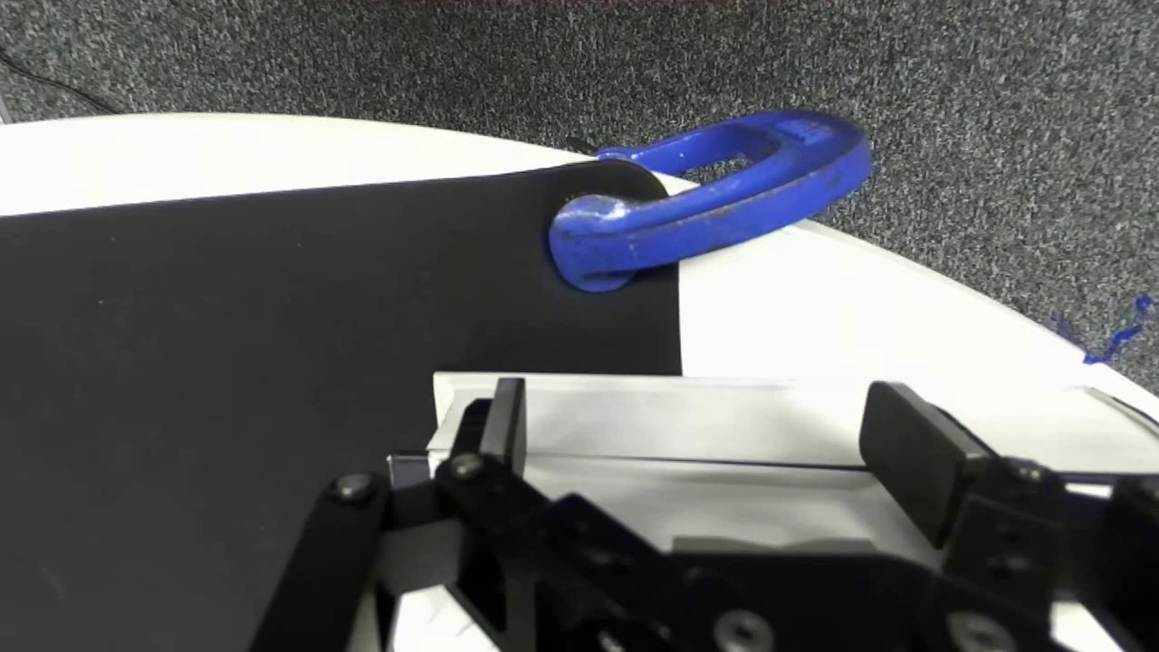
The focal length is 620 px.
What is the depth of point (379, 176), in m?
0.183
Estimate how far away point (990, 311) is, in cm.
19.3
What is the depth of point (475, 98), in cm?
86.7
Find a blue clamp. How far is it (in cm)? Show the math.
Position in the image: (613, 236)
Opposite edges: (549, 241), (857, 127)
Size in the image = sqrt((857 - 549)^2 + (241 - 127)^2) = 328 px
True size ≈ 9.3 cm
Distance = focal length * true size / size in the image = 620 * 9.3 / 328 = 17.6 cm
